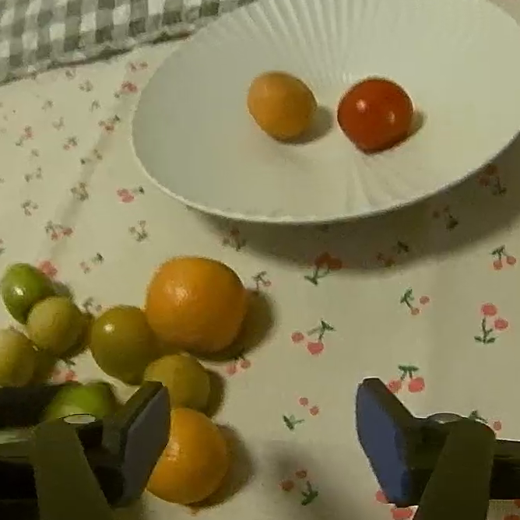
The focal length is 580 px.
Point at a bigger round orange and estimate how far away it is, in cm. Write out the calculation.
Pixel: (197, 305)
Edges: (146, 293), (245, 316)
Apparent size = sqrt((245 - 146)**2 + (316 - 293)**2) = 102 px
True size ~ 4.2 cm
Distance from the camera = focal length * true size / apparent size = 580 * 4.2 / 102 = 23.9 cm
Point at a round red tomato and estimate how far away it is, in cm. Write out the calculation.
Pixel: (374, 114)
Edges: (352, 87), (401, 142)
Apparent size = sqrt((401 - 352)**2 + (142 - 87)**2) = 74 px
True size ~ 3.6 cm
Distance from the camera = focal length * true size / apparent size = 580 * 3.6 / 74 = 28.2 cm
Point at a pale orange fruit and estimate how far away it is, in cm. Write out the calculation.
Pixel: (282, 105)
Edges: (247, 95), (313, 117)
Apparent size = sqrt((313 - 247)**2 + (117 - 95)**2) = 70 px
True size ~ 3.7 cm
Distance from the camera = focal length * true size / apparent size = 580 * 3.7 / 70 = 30.7 cm
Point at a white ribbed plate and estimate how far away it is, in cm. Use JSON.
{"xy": [460, 27], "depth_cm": 29.9}
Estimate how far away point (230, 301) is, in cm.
22.7
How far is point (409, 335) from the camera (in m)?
0.222
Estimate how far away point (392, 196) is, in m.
0.236
